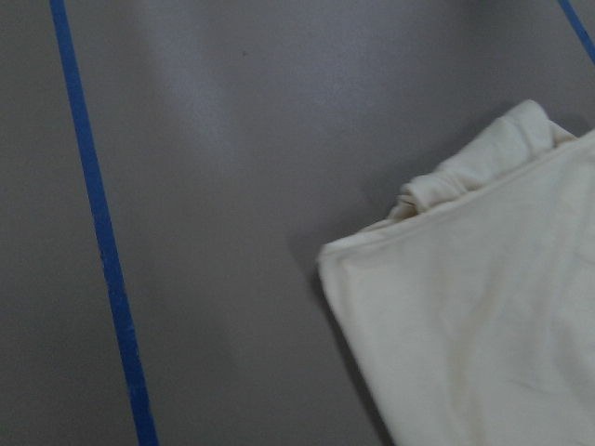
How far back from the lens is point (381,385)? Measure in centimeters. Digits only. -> 25.9
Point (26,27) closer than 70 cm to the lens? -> Yep.
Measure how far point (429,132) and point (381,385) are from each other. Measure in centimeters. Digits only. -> 17.9
